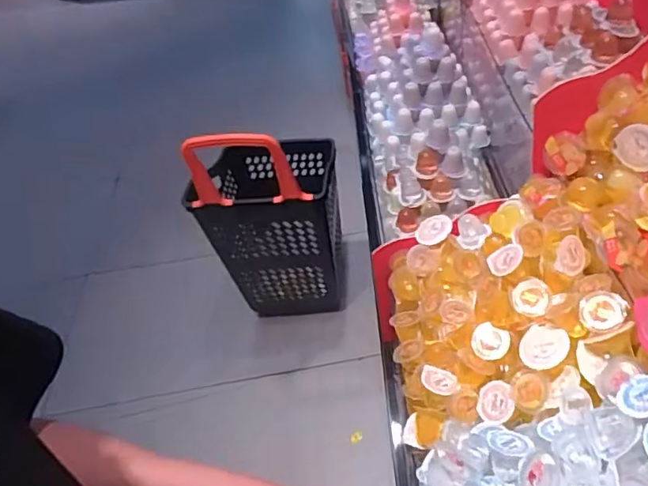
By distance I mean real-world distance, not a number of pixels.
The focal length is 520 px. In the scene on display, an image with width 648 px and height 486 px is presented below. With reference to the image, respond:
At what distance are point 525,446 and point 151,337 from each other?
2.133m

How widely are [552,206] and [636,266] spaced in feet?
0.494

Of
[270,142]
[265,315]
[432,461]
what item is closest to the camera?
[432,461]

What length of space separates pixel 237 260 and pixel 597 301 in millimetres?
1327

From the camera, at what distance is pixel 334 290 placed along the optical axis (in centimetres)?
182.2

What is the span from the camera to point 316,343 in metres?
1.918

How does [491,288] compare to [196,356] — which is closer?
[491,288]

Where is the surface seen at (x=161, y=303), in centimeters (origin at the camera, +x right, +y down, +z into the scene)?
(-66.8, 25.5, 240.3)

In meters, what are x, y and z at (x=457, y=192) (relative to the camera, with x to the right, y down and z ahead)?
(0.234, -0.088, 0.885)

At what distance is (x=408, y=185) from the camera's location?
0.890 m

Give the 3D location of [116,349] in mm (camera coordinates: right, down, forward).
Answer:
(-845, 448, 2411)

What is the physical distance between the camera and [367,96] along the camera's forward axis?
1244 mm

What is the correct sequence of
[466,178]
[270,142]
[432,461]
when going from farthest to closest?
1. [270,142]
2. [466,178]
3. [432,461]

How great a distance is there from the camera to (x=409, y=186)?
890 millimetres

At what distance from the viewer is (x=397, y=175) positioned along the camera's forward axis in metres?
0.941

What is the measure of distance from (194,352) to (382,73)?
1629mm

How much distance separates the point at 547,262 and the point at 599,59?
33.3 cm

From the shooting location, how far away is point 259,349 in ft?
6.420

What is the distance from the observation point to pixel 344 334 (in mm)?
1909

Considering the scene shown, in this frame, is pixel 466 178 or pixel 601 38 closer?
pixel 601 38

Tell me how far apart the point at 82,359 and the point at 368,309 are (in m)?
1.264

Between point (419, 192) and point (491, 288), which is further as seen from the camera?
point (419, 192)

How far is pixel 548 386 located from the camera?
544mm
